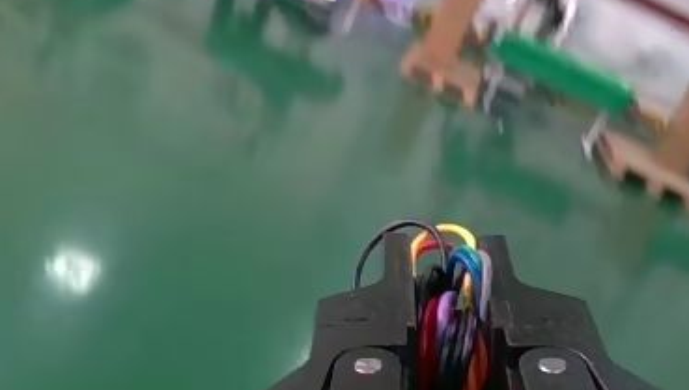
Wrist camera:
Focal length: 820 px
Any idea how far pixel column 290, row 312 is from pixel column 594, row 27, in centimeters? About 543.0 centimeters, straight-line.
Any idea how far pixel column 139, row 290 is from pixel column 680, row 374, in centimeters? About 206.4 centimeters, straight-line.
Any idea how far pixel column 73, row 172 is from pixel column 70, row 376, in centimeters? About 102.5 centimeters, straight-line.
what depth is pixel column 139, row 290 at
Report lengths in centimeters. Pixel column 139, row 290 sits about 238.7 centimeters away.
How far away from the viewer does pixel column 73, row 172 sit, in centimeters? Somewhere near 283.0 centimeters.
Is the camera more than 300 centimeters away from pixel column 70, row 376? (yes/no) no
